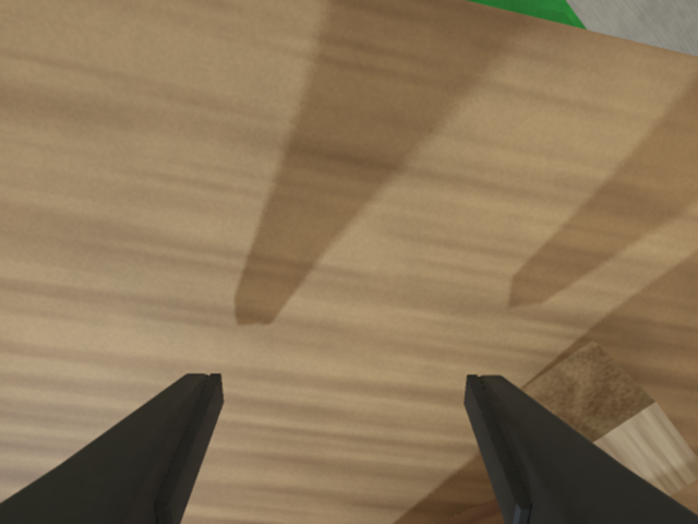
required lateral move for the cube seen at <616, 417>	right
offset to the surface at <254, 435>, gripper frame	2 centimeters left, then 2 centimeters down, then 1 centimeter forward
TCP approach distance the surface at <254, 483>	1 centimeter
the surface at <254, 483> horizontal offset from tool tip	2 centimeters left
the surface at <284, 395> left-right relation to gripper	left
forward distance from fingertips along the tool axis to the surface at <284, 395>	1 centimeter
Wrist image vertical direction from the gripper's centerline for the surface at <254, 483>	down
